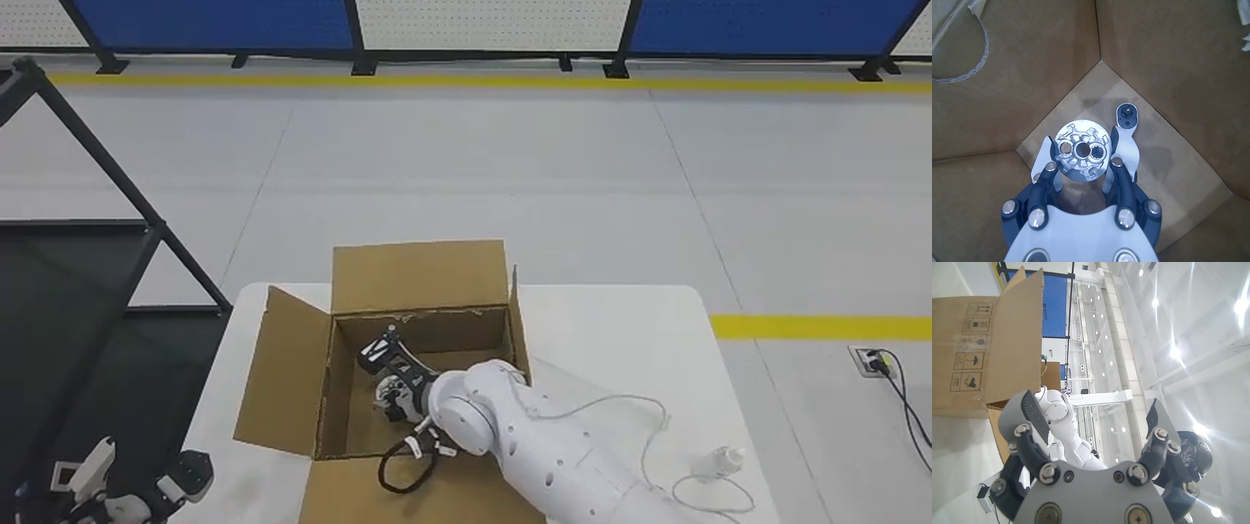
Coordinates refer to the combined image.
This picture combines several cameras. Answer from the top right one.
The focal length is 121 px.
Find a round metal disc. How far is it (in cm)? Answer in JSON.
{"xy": [1081, 153], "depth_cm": 11.3}
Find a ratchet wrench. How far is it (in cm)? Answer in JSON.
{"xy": [1127, 115], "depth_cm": 16.3}
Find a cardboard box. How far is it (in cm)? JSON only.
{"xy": [1007, 99], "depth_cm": 12.0}
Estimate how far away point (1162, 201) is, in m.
0.175
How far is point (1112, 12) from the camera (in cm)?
9.3
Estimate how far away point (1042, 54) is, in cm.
10.8
